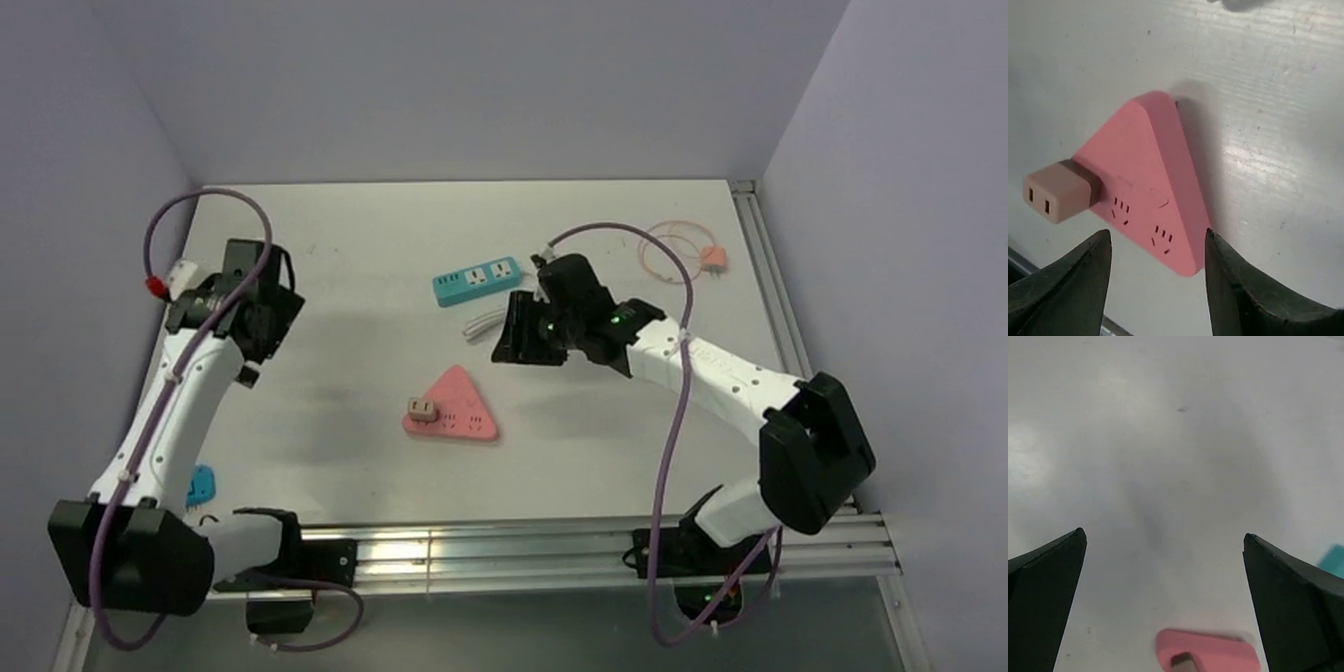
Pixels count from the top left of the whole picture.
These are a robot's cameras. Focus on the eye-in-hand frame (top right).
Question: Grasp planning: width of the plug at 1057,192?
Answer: 5.3 centimetres

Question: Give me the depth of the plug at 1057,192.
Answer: 25.5 centimetres

